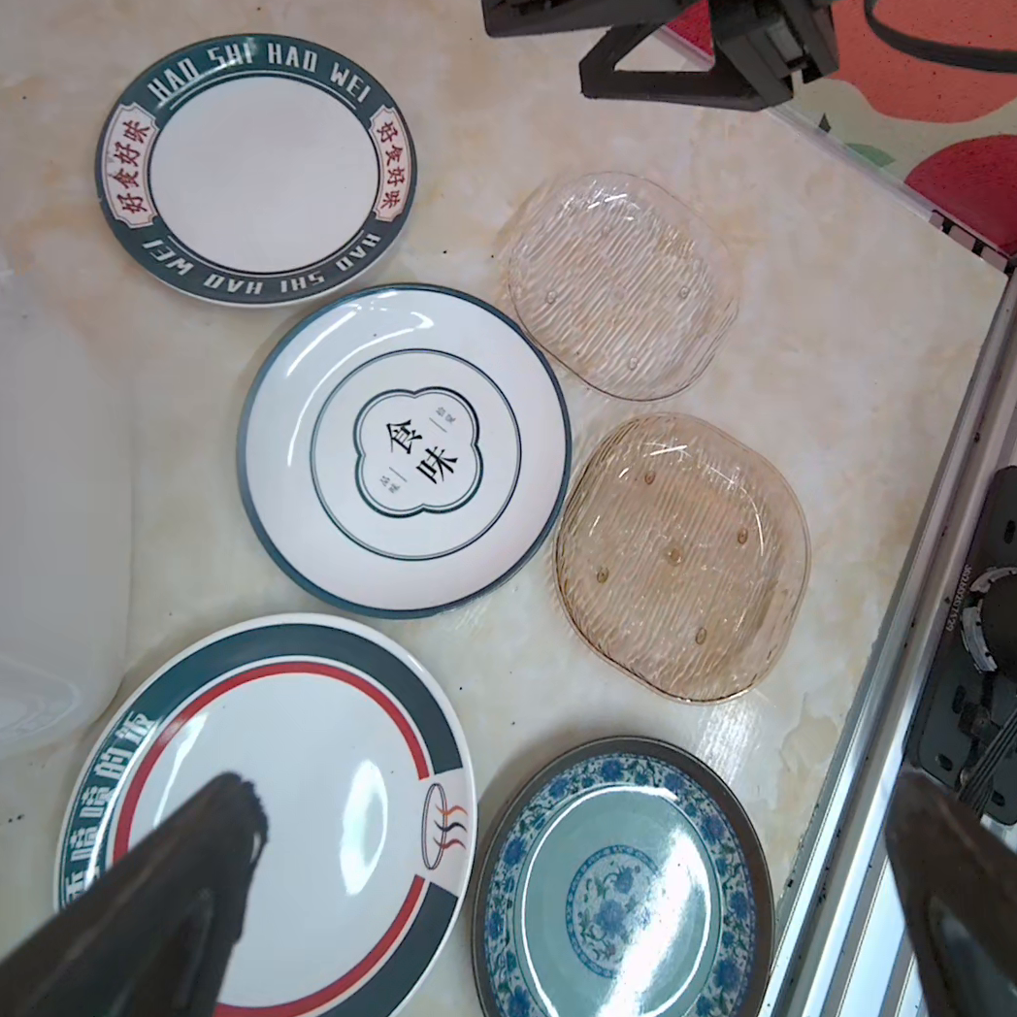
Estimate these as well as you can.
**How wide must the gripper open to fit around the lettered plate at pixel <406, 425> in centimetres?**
18.0 cm

